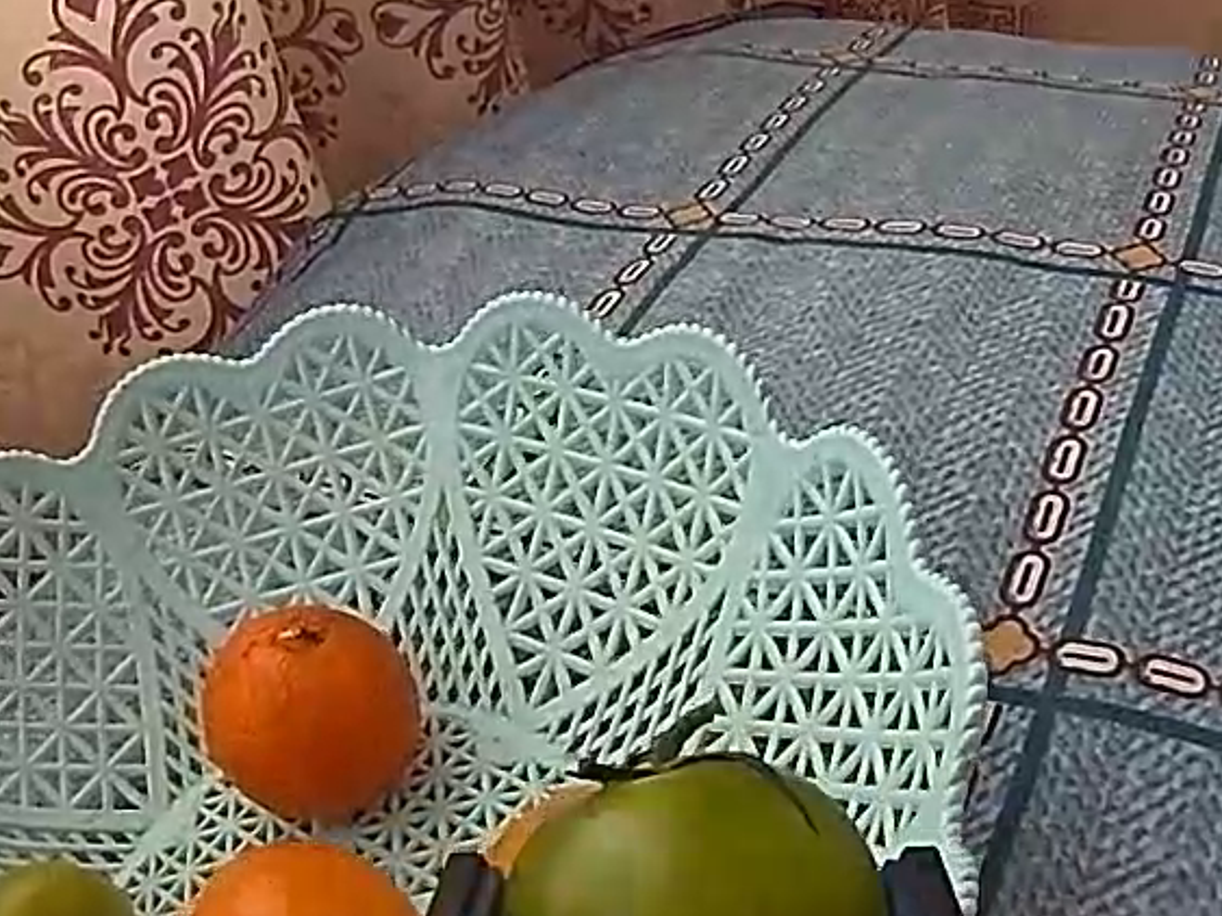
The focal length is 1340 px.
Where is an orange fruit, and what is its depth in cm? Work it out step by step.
Pixel: (311, 719)
Endpoints: (232, 634), (387, 789)
Apparent size = sqrt((387 - 232)**2 + (789 - 634)**2) = 219 px
Real size ~ 3.8 cm
Depth = focal length * real size / apparent size = 1340 * 3.8 / 219 = 23.3 cm
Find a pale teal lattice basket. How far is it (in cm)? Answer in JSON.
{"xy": [589, 532], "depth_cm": 25.1}
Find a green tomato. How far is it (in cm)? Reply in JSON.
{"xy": [46, 914], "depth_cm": 20.0}
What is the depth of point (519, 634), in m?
0.254
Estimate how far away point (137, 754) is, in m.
0.252
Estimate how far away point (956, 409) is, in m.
0.287
